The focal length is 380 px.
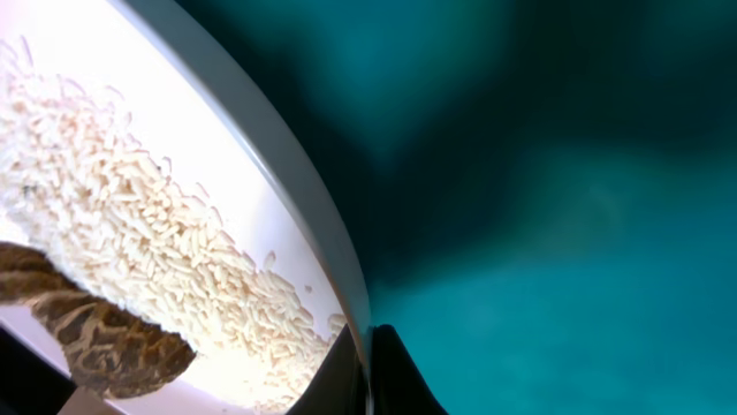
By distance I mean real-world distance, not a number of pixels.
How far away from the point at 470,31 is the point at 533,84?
1.6 centimetres

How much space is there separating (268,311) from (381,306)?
3.6 cm

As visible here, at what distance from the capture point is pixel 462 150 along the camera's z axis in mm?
84

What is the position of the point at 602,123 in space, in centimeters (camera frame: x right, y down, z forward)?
(4.4, -1.6, 7.1)

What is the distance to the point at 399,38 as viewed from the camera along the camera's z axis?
0.08m

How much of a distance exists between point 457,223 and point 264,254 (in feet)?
0.17

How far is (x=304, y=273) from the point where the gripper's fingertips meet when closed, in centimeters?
2.5

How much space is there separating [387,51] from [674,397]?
0.12 metres

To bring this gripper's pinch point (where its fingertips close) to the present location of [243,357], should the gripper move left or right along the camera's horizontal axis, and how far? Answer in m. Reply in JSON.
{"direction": "left", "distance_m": 0.042}

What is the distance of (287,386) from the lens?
125 mm

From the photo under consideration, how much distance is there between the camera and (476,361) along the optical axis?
122 mm

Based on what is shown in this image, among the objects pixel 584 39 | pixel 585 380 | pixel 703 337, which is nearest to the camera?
pixel 584 39

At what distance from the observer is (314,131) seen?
0.315 feet

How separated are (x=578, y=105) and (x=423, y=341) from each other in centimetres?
8.8

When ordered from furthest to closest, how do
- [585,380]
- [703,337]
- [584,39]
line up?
[585,380] → [703,337] → [584,39]

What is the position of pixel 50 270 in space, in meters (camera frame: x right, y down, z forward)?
(-0.108, 0.021, 0.125)

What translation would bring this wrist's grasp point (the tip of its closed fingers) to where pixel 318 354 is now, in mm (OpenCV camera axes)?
(-15, 10, 17)

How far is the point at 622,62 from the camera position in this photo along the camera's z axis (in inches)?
2.54

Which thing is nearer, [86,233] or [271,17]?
[271,17]

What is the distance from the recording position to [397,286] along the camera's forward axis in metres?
0.12

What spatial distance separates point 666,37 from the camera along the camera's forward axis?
6.1cm

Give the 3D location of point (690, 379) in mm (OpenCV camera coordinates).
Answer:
(82, 44, 96)

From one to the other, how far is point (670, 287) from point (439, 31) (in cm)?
7.6

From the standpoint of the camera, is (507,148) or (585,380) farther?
(585,380)

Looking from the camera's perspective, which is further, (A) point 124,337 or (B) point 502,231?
(A) point 124,337

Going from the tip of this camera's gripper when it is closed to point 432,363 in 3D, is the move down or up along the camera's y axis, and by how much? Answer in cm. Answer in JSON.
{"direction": "down", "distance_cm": 2.1}

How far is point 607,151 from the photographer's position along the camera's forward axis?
0.07m
